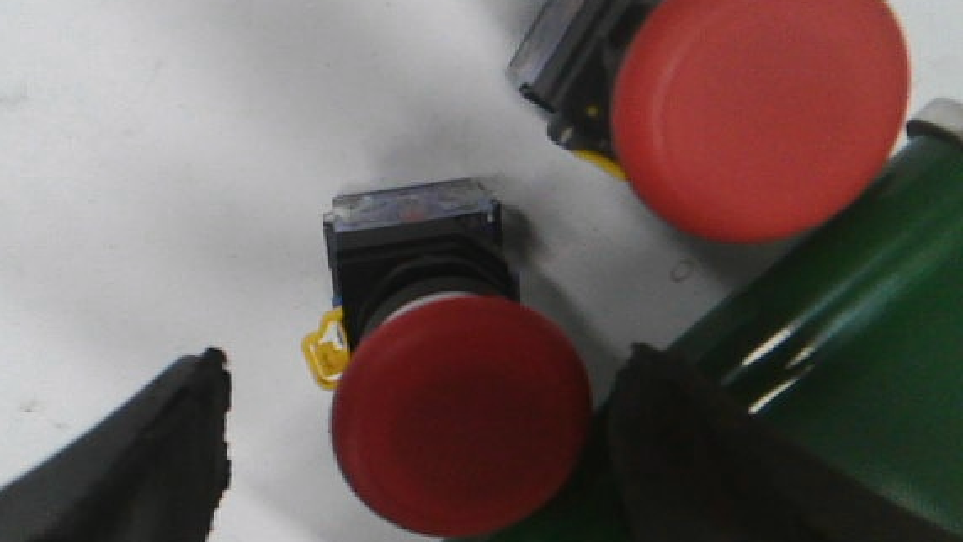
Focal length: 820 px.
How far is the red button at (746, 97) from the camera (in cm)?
10.6
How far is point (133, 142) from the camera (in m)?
0.18
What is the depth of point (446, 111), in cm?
18.2
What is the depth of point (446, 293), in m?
0.12
